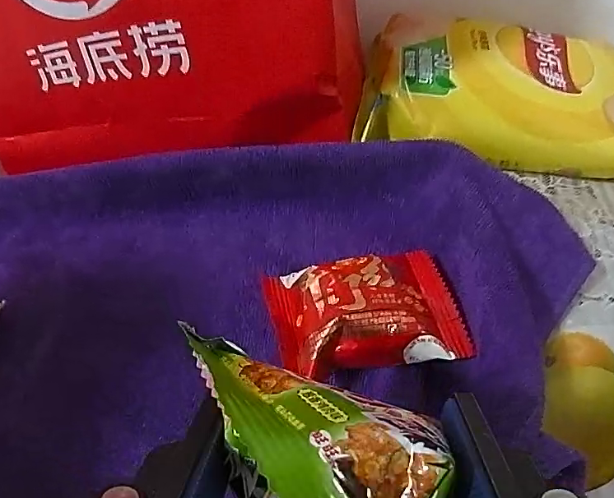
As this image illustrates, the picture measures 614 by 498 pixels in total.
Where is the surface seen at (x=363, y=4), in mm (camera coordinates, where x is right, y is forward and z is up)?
(34, 302, 160)

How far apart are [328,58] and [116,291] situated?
142mm

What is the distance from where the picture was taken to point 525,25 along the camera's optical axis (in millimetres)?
292

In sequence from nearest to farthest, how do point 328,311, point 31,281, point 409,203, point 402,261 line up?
1. point 328,311
2. point 402,261
3. point 409,203
4. point 31,281

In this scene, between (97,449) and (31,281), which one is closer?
(97,449)

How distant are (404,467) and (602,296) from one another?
15.3 centimetres

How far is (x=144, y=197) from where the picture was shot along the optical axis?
0.247 m

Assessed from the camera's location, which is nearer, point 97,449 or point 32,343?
point 97,449

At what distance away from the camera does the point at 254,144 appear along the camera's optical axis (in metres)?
0.239

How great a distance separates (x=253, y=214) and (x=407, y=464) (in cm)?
17.0

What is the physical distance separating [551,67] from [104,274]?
0.258 meters

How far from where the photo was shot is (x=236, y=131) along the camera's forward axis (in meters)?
0.234

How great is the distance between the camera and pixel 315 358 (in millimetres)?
167

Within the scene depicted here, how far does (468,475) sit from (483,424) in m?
0.012

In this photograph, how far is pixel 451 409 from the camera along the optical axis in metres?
0.100

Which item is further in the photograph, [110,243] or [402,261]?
[110,243]

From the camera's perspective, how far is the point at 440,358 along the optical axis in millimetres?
172

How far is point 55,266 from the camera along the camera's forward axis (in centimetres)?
24.5

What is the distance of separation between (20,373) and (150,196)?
0.354 feet

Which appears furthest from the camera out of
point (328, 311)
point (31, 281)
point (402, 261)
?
point (31, 281)

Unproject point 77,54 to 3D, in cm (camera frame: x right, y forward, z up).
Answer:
(-11.2, 21.5, 9.5)

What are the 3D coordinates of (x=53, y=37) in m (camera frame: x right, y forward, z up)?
(-0.124, 0.208, 0.103)

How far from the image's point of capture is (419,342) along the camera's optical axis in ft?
0.551
